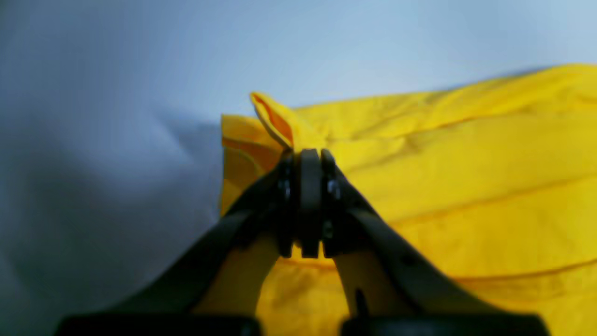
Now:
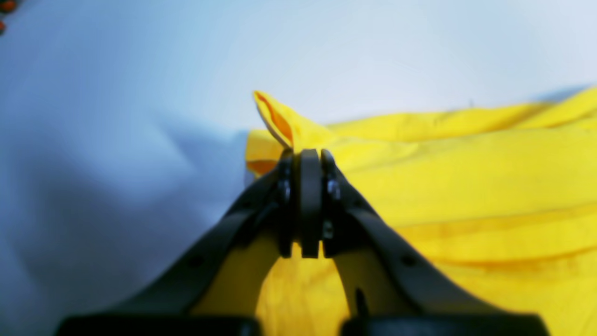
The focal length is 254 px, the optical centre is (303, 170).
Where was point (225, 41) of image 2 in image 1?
[190, 51]
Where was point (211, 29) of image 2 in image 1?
[176, 38]
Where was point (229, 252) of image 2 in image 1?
on the gripper
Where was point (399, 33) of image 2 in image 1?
[372, 48]
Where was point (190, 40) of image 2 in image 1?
[153, 49]
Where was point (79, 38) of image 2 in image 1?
[30, 44]
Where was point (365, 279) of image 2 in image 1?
on the gripper
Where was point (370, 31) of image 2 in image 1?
[342, 45]
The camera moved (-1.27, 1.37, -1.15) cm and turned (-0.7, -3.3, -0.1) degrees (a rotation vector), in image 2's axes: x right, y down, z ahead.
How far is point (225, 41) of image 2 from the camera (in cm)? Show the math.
Match in image 1: (190, 51)
Lens distortion: small
Corrected for the turn = (190, 51) rotated by (0.7, 3.3, 0.1) degrees = (207, 50)
Shift in x = 207 − 225 = -18 px
Pixels from centre = 207 − 303 = -96 px
Depth = (focal length × move right − pixels from centre × move ahead) ÷ shift = (254 × (-1.27) − (-96) × (-1.15)) ÷ (-18) = (-322.58 − 110.4) ÷ (-18) = -432.98 ÷ (-18) = 24.1 cm
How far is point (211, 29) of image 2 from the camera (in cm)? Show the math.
Match in image 1: (176, 38)
Lens distortion: small
Corrected for the turn = (176, 38) rotated by (0.7, 3.3, 0.1) degrees = (193, 37)
Shift in x = 193 − 211 = -18 px
Pixels from centre = 193 − 303 = -110 px
Depth = (focal length × move right − pixels from centre × move ahead) ÷ shift = (254 × (-1.27) − (-110) × (-1.15)) ÷ (-18) = (-322.58 − 126.5) ÷ (-18) = -449.08 ÷ (-18) = 24.9 cm
